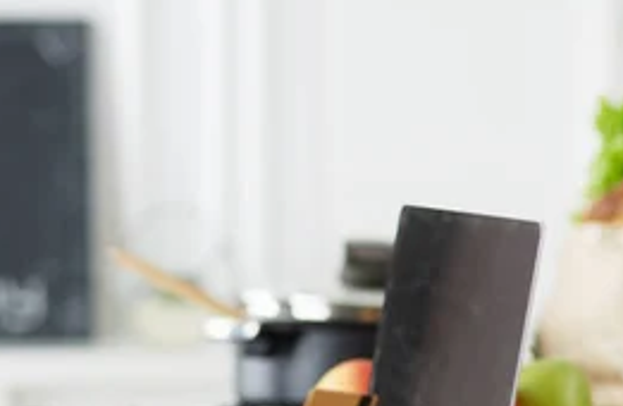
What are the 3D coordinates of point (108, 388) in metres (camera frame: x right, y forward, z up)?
(-0.41, 4.17, -0.37)

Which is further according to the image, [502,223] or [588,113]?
[588,113]

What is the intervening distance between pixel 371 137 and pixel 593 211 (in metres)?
1.96

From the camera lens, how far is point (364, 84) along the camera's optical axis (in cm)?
446

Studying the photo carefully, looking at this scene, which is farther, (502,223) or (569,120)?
(569,120)

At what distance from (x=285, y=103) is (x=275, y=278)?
37 cm

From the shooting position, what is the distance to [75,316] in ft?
14.7

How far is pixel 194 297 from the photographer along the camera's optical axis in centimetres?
248

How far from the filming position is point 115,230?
453 centimetres

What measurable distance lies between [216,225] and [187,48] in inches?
15.2

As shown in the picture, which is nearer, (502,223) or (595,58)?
(502,223)

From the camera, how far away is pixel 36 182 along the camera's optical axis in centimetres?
450

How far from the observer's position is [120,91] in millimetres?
4517

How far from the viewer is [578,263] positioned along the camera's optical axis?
96.3 inches

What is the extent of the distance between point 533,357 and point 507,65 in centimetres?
194

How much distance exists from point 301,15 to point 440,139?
1.30 ft

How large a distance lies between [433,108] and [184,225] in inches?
23.1

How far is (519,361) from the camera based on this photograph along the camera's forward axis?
1.45m

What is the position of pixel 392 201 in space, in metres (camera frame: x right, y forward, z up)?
(0.17, 4.48, 0.00)

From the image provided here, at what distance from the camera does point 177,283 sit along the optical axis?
247 centimetres

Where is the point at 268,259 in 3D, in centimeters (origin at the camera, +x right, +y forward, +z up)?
(-9, 444, -12)
